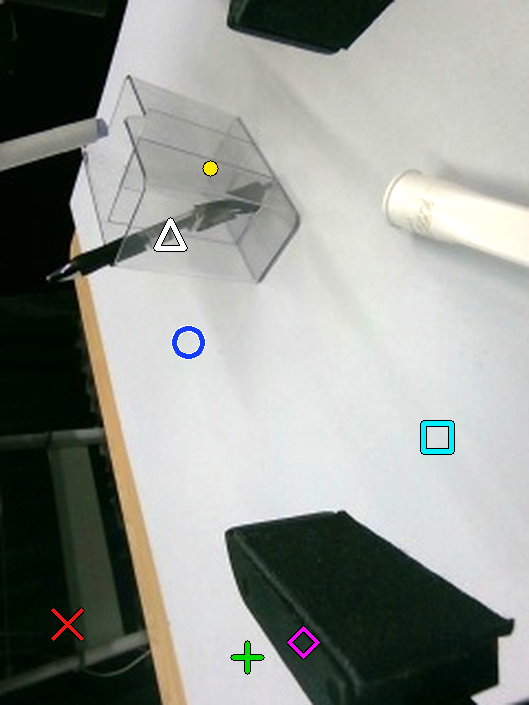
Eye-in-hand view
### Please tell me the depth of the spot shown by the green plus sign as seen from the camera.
The spot shown by the green plus sign sits about 0.333 m away.

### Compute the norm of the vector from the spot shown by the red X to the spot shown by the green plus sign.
I'd say 1.654 m.

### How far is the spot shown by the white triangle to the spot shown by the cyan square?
About 0.170 m apart.

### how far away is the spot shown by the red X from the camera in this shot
Maybe 1.675 m.

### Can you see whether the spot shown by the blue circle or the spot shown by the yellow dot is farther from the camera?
The spot shown by the blue circle is more distant.

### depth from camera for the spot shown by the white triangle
About 0.260 m.

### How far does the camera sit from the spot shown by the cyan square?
Looks like 0.217 m.

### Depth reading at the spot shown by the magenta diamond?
Somewhere near 0.066 m.

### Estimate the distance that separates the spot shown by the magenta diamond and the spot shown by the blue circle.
0.353 m or so.

